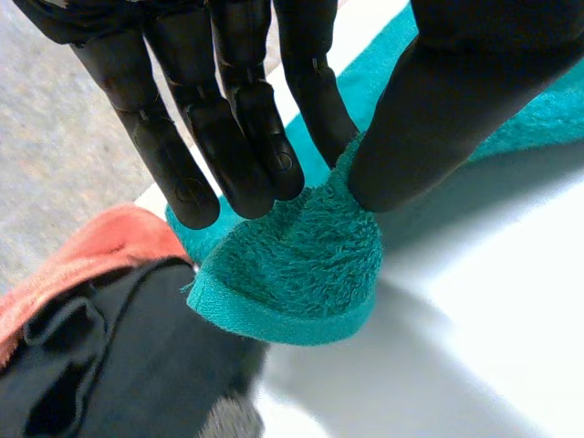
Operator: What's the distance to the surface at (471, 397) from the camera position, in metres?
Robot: roughly 0.146m
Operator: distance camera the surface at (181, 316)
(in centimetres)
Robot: roughly 20.3cm
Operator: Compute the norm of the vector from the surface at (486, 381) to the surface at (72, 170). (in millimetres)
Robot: roughly 639mm
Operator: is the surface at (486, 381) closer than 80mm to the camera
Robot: no
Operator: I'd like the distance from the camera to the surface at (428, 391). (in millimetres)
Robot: roughly 155mm
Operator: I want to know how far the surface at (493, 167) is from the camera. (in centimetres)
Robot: roughly 20.4cm
